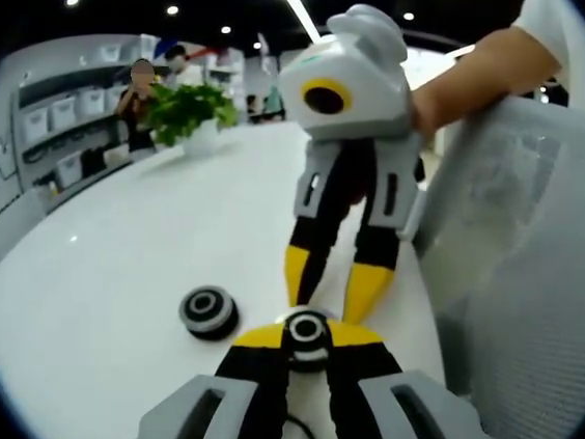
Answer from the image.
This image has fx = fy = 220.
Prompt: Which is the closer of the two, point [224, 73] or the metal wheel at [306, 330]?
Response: The closer one is the metal wheel at [306, 330].

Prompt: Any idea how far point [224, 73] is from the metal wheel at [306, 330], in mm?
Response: They're about 4411 millimetres apart.

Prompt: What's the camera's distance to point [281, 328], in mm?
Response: Approximately 100 millimetres.

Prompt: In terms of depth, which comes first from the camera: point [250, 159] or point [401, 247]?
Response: Point [401, 247] is the nearer one.

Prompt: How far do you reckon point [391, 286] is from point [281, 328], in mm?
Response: roughly 108 millimetres

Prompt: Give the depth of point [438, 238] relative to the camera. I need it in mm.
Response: I'd estimate 207 millimetres.

